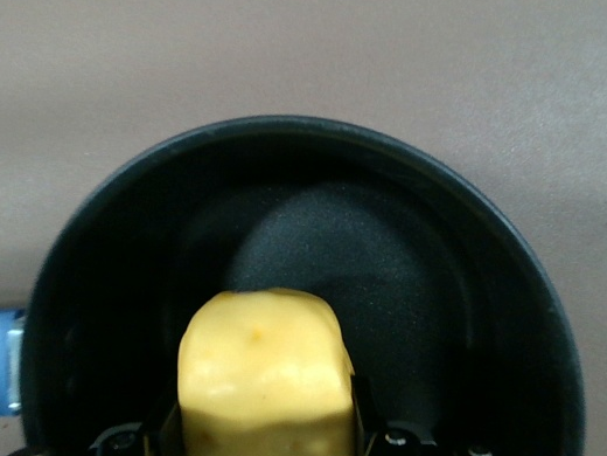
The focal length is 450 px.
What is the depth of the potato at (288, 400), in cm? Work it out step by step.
Physical span ≈ 5.0 cm
Opposite edges: (179, 406), (352, 397)
Span in the image = √((352 - 179)² + (406 - 397)²) = 173 px
Distance from the camera = focal length · physical span / span in the image = 450 · 5.0 / 173 = 13.0 cm
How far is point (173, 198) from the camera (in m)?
0.17
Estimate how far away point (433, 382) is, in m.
0.20
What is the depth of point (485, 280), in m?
0.18
